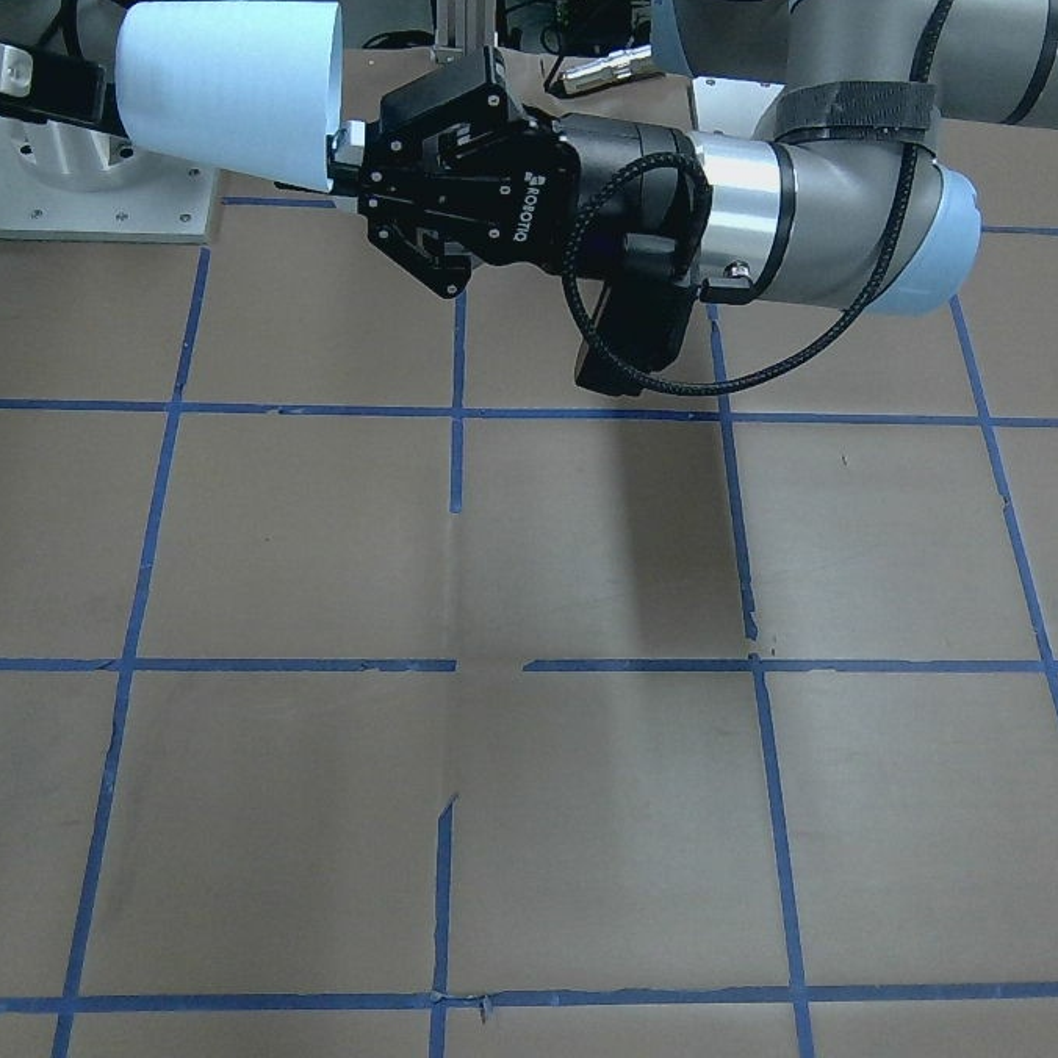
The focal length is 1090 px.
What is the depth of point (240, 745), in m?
0.814
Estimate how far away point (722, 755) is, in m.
0.827
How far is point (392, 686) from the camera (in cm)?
83.8
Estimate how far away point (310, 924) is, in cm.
75.3
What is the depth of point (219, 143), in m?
0.446
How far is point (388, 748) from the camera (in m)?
0.818
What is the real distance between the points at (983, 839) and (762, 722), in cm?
17.8
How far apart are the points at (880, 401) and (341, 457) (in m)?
0.487
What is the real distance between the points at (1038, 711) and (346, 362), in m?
0.652
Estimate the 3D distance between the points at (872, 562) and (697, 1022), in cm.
38.9
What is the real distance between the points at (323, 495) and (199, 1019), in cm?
40.3
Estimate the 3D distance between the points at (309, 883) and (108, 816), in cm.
15.3
